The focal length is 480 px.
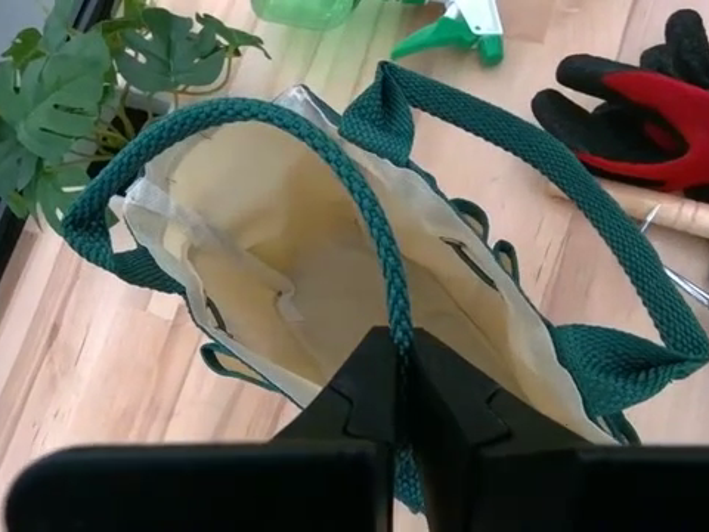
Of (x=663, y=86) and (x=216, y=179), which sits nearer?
(x=216, y=179)

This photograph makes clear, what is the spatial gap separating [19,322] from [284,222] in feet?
1.073

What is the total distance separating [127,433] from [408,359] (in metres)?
0.299

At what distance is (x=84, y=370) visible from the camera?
338mm

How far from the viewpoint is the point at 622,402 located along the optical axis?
4.83 inches

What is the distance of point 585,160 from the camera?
0.255 meters

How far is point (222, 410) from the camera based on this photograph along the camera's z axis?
0.312m

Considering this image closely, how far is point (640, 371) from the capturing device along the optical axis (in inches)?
4.86

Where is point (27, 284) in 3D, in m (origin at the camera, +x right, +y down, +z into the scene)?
(-0.250, 0.014, 0.363)

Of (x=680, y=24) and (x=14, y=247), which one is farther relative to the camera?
(x=14, y=247)

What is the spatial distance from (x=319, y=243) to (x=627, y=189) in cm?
21.2

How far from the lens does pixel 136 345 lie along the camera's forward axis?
33.4 centimetres

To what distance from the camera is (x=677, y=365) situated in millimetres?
121

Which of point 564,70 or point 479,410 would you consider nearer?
point 479,410

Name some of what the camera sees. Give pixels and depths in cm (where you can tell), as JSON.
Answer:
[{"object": "cream gardening bag", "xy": [279, 281], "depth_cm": 14.3}, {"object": "braided green loop handle", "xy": [389, 296]}]

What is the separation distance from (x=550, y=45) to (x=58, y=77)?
0.948 ft

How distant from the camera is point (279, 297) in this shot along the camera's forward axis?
0.474ft

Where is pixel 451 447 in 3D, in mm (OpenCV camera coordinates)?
(14, 25, 67)
